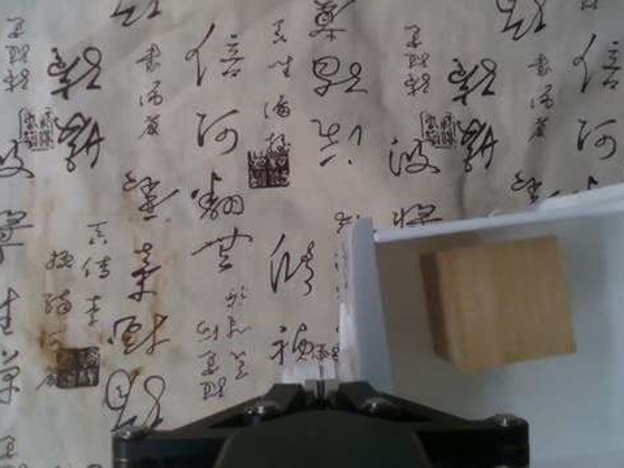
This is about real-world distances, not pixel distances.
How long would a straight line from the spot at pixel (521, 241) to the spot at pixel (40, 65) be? 36.3 cm
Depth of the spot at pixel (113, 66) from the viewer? 45.0 cm
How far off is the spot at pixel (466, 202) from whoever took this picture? 45.6 cm
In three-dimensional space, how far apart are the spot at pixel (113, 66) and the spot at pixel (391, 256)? 26.1 cm
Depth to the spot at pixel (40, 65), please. 44.2 cm
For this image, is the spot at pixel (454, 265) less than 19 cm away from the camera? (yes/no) no
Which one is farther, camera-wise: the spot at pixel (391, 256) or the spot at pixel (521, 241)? the spot at pixel (391, 256)
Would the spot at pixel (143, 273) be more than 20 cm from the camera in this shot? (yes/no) yes
